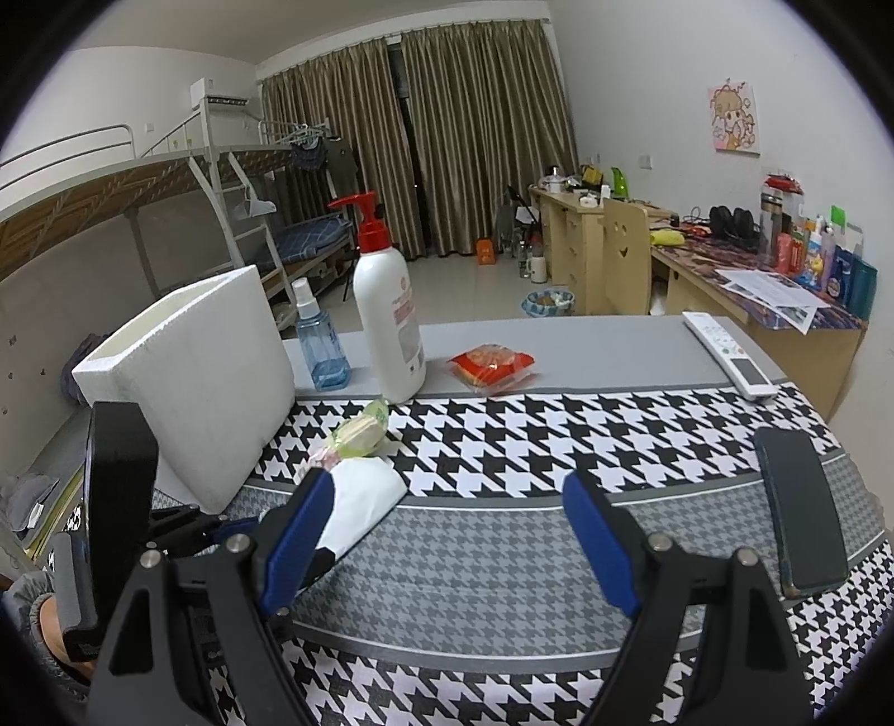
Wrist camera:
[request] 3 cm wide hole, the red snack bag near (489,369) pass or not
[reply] No.
